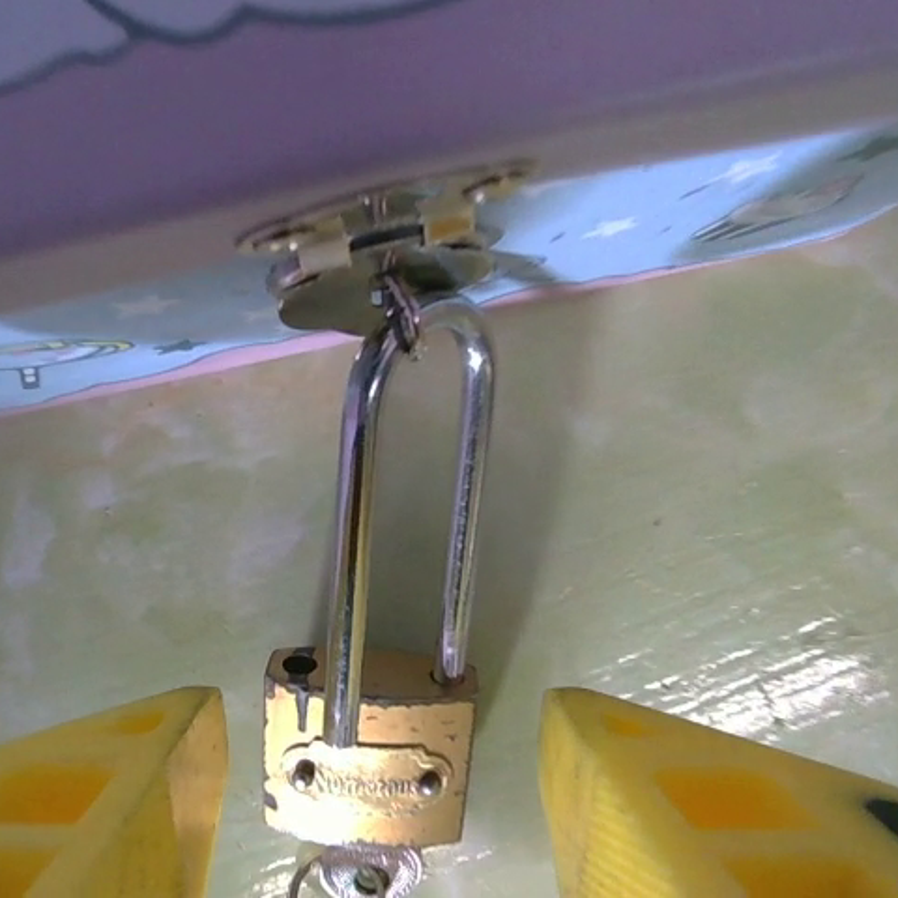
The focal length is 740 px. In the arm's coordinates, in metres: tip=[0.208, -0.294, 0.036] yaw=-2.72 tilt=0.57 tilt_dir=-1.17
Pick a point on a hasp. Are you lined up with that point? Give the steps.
Hasp: at (375, 229)
Where the gripper would land: (380, 662)
Gap right in the picture ≈ -0.002 m
Gap up in the picture ≈ 0.048 m
Picture right, in the arm's axes = (cos(yaw), sin(yaw)) = (cos(-2.72), sin(-2.72)) = (-0.912, -0.409)
Picture up, in the arm's axes = (-sin(yaw), cos(yaw)) = (0.409, -0.912)
Move = gap right · picture right + gap up · picture up = -0.002 · (-0.912, -0.409) + 0.048 · (0.409, -0.912) = (0.021, -0.043) m
Goal = tip + move = (0.208, -0.294) + (0.021, -0.043) = (0.229, -0.337) m
Length of the move = √(0.021² + (-0.043)²) = 0.048 m
Lined up (within 0.02 m)? 0.048 ≥ 0.02, so no
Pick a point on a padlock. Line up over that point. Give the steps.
Padlock: at (369, 764)
Where the gripper would land: (380, 662)
Gap right in the picture ≈ -0.002 m
Gap up in the picture ≈ -0.013 m
Picture right, in the arm's axes = (cos(yaw), sin(yaw)) = (cos(-2.72), sin(-2.72)) = (-0.912, -0.409)
Picture up, in the arm's axes = (-sin(yaw), cos(yaw)) = (0.409, -0.912)
Move = gap right · picture right + gap up · picture up = -0.002 · (-0.912, -0.409) + (-0.013) · (0.409, -0.912) = (-0.003, 0.013) m
Goal = tip + move = (0.208, -0.294) + (-0.003, 0.013) = (0.205, -0.281) m
Length of the move = √((-0.003)² + 0.013²) = 0.013 m
Lined up before the move (within 0.02 m)? 0.013 < 0.02, so yes
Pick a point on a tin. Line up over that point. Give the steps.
Tin: at (242, 133)
Where the gripper would land: (380, 662)
Gap right in the picture ≈ -0.011 m
Gap up in the picture ≈ 0.050 m
Picture right, in the arm's axes = (cos(yaw), sin(yaw)) = (cos(-2.72), sin(-2.72)) = (-0.912, -0.409)
Picture up, in the arm's axes = (-sin(yaw), cos(yaw)) = (0.409, -0.912)
Move = gap right · picture right + gap up · picture up = -0.011 · (-0.912, -0.409) + 0.050 · (0.409, -0.912) = (0.030, -0.041) m
Goal = tip + move = (0.208, -0.294) + (0.030, -0.041) = (0.238, -0.335) m
Length of the move = √(0.030² + (-0.041)²) = 0.051 m
Lined up before the move (within 0.02 m)? 0.051 ≥ 0.02, so no
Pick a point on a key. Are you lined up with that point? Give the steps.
Key: at (358, 872)
Where the gripper would land: (380, 662)
Gap right in the picture ≈ -0.003 m
Gap up in the picture ≈ -0.036 m
Picture right, in the arm's axes = (cos(yaw), sin(yaw)) = (cos(-2.72), sin(-2.72)) = (-0.912, -0.409)
Picture up, in the arm's axes = (-sin(yaw), cos(yaw)) = (0.409, -0.912)
Move = gap right · picture right + gap up · picture up = -0.003 · (-0.912, -0.409) + (-0.036) · (0.409, -0.912) = (-0.012, 0.034) m
Goal = tip + move = (0.208, -0.294) + (-0.012, 0.034) = (0.196, -0.260) m
Length of the move = √((-0.012)² + 0.034²) = 0.036 m
Lined up (within 0.02 m)? 0.036 ≥ 0.02, so no
